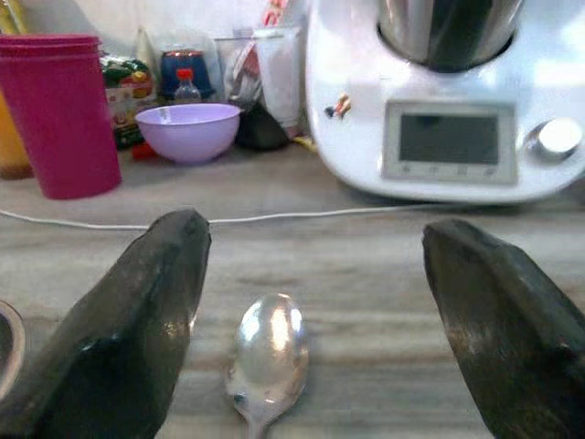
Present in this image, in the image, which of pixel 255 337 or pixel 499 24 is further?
pixel 499 24

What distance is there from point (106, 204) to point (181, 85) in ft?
0.853

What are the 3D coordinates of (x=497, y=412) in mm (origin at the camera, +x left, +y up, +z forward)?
(-39, -38, 70)

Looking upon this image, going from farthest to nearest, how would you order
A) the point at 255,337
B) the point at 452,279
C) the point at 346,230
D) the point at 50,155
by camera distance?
the point at 50,155, the point at 346,230, the point at 255,337, the point at 452,279

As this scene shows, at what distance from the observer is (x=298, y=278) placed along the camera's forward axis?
0.265m

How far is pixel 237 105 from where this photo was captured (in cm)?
56.5

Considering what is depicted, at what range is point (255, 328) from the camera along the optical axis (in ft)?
0.657

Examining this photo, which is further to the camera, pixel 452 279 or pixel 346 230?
pixel 346 230

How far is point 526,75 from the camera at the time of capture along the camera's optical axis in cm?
35.9

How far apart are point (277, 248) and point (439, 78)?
24.4 cm

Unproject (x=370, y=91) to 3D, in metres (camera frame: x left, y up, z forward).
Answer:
(-0.081, 0.126, 0.384)

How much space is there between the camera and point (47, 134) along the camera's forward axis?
0.374m

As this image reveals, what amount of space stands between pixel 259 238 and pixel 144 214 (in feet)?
0.427

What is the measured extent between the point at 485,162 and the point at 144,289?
0.352 metres

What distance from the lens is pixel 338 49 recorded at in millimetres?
405

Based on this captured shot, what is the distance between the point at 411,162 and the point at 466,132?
0.060 meters

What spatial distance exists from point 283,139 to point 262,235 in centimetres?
27.1

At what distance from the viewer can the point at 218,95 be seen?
2.005 ft

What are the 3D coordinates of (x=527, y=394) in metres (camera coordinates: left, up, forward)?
(-0.040, -0.031, 0.062)

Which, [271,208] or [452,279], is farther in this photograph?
[271,208]

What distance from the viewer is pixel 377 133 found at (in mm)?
369

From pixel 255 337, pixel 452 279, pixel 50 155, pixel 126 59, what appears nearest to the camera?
pixel 452 279

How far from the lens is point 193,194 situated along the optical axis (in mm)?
411
